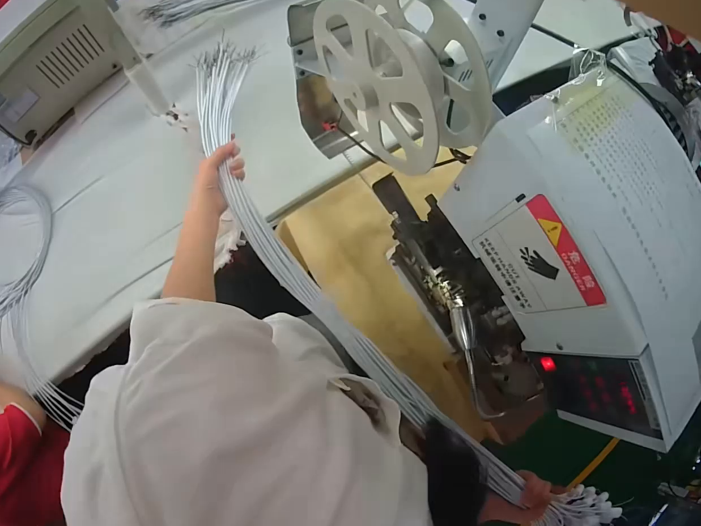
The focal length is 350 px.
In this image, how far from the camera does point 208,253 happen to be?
0.432m

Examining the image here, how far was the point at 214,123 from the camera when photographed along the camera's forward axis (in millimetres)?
493

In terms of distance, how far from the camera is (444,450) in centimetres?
34.5

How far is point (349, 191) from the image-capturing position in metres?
0.681

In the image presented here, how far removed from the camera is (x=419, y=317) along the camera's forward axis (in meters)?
0.636

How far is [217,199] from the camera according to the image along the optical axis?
47.0cm

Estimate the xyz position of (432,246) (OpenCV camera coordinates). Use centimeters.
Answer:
(12.2, -2.4, 50.8)

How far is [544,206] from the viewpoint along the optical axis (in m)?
0.216

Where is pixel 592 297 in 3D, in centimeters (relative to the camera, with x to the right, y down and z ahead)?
(17.9, 2.4, 21.0)

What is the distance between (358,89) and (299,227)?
1.411 ft

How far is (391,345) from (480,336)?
0.180 m

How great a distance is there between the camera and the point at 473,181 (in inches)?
10.96

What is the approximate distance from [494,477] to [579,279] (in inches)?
13.03

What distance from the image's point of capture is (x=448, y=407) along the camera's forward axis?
62.6 cm

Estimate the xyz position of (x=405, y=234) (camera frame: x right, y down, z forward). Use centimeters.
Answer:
(8.8, -4.6, 55.3)
